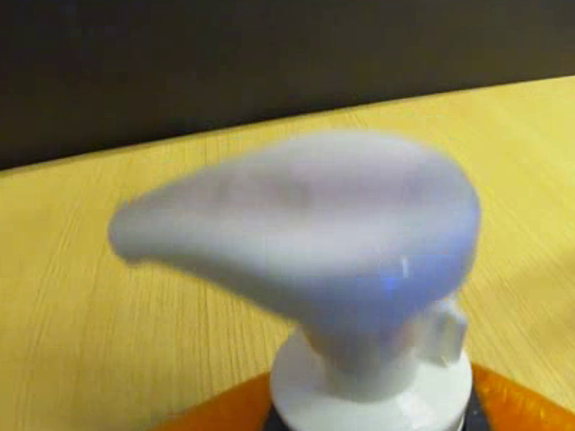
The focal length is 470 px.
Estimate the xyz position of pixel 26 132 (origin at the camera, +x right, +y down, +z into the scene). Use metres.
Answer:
(-0.255, -0.078, 0.387)

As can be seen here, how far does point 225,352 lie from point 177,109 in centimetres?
25.5

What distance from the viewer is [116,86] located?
14.76 inches

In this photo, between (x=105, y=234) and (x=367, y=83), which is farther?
(x=367, y=83)

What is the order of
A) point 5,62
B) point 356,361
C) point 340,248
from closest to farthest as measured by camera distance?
1. point 340,248
2. point 356,361
3. point 5,62

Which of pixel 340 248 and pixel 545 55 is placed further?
pixel 545 55

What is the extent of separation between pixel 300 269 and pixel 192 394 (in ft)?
0.67

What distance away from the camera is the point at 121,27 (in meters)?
0.33

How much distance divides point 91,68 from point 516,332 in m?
0.39

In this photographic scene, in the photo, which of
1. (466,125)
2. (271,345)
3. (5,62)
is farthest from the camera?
(466,125)

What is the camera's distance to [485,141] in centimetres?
38.4

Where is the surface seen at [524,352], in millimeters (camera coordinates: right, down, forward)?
(122, 89, 218)

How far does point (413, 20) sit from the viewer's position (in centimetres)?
37.9

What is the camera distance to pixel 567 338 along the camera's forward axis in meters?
0.22

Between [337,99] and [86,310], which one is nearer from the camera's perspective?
[86,310]

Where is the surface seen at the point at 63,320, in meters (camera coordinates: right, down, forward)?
(-0.154, 0.082, 0.280)

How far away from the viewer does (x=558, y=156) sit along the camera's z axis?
0.36m

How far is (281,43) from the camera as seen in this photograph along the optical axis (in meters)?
0.37

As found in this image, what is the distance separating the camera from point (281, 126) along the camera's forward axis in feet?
1.45

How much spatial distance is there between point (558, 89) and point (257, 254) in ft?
1.74

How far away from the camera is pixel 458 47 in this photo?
1.352 feet

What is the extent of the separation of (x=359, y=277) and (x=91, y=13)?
360mm
